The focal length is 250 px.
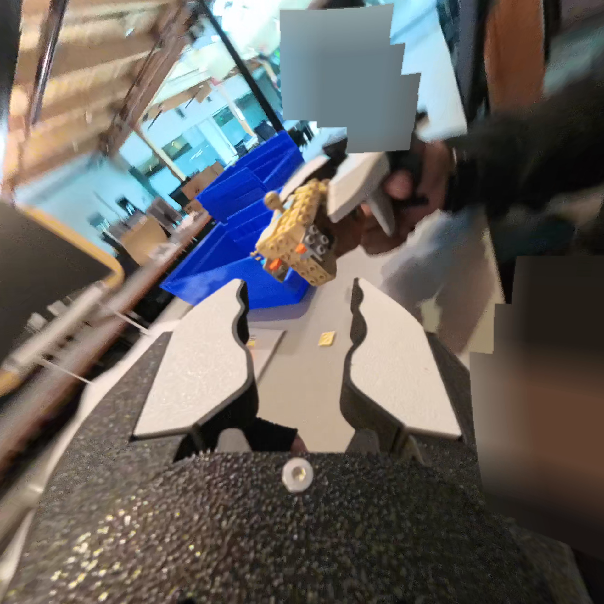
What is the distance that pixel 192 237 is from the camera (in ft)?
6.53

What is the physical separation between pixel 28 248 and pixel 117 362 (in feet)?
4.34

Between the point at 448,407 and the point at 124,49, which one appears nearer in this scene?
the point at 448,407

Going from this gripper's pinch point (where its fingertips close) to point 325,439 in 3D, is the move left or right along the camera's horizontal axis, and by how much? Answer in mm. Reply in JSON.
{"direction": "right", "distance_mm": 20}

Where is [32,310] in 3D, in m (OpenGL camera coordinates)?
(-0.520, -0.017, -0.489)

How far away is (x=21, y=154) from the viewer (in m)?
4.37

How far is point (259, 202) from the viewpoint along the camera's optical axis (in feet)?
1.64

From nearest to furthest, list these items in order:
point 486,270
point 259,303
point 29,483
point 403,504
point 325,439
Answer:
point 403,504 → point 325,439 → point 486,270 → point 259,303 → point 29,483

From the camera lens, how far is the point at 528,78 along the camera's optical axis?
111.5cm

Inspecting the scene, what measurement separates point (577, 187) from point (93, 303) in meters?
0.77

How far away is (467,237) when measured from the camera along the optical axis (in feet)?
0.90

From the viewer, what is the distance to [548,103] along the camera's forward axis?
225mm

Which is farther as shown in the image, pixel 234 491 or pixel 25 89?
pixel 25 89

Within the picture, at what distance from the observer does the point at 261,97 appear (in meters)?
1.28

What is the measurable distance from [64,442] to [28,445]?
1.31m

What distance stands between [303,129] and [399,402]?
121.72 inches

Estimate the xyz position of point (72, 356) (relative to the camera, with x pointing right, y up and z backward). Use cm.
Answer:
(-144.0, -34.3, -159.2)

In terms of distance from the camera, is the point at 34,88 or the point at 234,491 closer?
the point at 234,491

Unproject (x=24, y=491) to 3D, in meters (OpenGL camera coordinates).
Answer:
(-0.497, -0.338, -0.453)

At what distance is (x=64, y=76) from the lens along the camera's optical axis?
154.54 inches

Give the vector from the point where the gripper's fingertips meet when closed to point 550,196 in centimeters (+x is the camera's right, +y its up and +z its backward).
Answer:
(23.6, 8.9, -9.7)

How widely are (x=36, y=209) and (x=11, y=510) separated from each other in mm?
560

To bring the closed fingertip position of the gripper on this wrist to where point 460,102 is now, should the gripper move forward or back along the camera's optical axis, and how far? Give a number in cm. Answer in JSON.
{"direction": "forward", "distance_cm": 54.1}

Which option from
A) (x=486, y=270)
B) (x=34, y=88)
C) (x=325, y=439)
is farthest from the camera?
(x=34, y=88)

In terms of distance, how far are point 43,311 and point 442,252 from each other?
70.2 cm

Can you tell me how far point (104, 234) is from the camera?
3.22m

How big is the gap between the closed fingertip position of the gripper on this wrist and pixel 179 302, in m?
0.67
